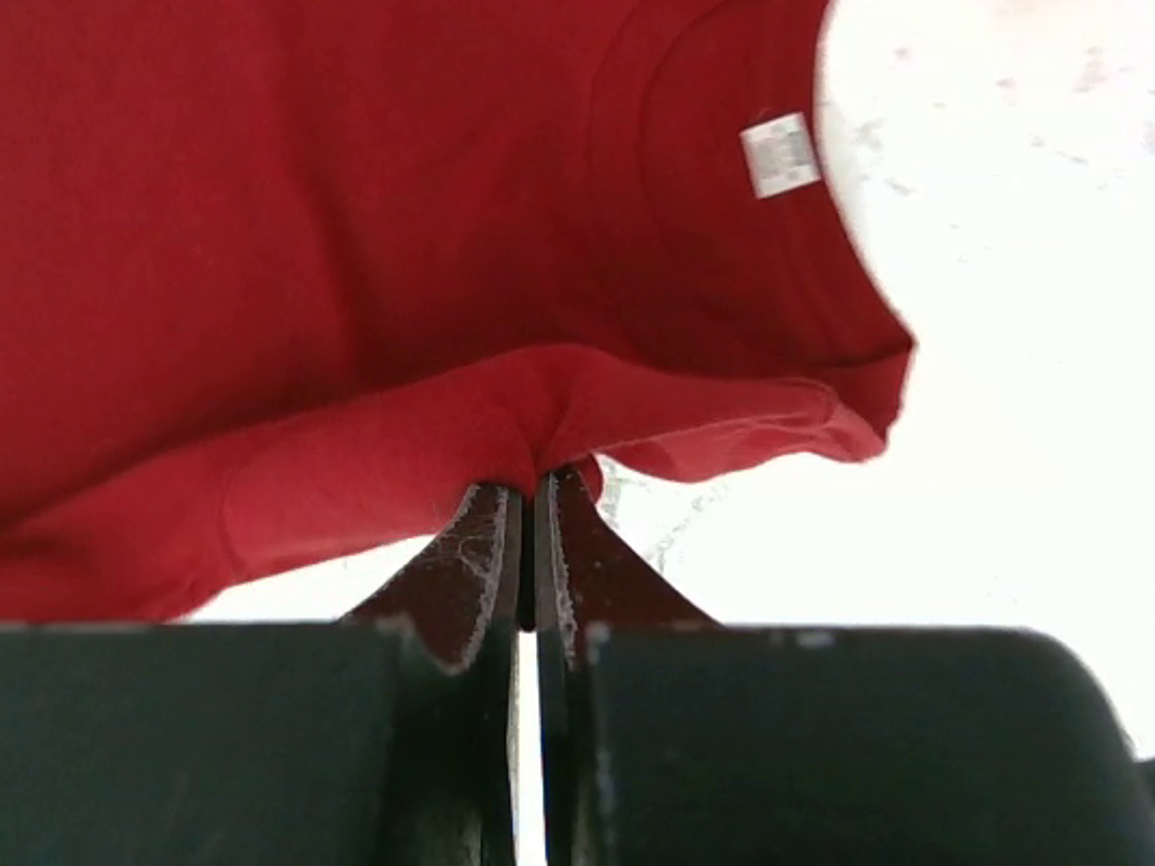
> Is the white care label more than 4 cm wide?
no
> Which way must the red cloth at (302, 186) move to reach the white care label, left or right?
right
